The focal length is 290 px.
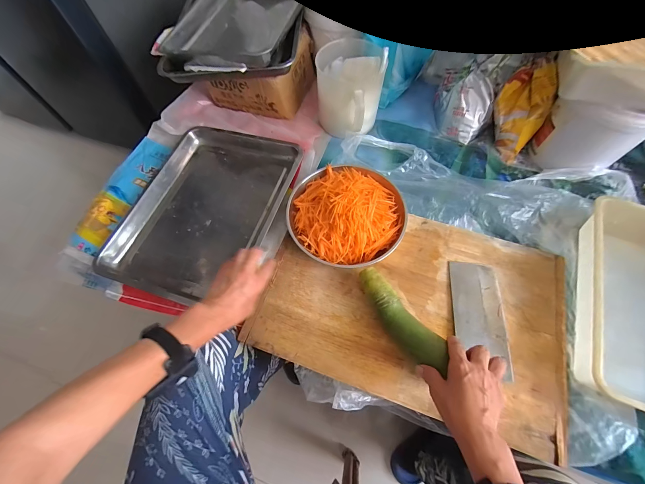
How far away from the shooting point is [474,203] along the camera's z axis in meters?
0.628

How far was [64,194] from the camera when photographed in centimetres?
146.5

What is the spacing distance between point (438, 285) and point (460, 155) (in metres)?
0.371

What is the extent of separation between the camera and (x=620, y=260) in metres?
0.575

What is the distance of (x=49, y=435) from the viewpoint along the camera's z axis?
0.775 feet

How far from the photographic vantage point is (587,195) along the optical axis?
0.662m

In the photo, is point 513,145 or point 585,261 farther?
point 513,145

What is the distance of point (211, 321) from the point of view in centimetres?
40.0

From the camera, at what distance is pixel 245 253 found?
477 mm

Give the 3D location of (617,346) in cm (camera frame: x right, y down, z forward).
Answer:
(55.9, 19.8, 54.4)

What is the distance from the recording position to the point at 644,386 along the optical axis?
1.625ft

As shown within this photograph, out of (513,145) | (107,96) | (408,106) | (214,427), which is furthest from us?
(107,96)

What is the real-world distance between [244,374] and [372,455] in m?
1.066

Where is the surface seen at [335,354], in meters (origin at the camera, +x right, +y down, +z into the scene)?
(0.023, 0.203, 0.517)

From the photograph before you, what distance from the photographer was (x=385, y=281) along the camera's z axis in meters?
0.522

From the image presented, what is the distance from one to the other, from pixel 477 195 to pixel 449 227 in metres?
0.091

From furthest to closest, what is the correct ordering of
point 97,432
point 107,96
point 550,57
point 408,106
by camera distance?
point 107,96, point 408,106, point 550,57, point 97,432

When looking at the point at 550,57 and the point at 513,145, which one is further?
the point at 513,145

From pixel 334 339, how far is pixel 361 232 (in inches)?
8.10

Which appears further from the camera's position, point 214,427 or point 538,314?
point 538,314

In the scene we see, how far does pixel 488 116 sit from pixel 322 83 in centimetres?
41.5

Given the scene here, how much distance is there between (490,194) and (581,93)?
0.223 m

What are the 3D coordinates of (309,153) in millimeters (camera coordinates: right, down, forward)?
(-33, -221, 721)
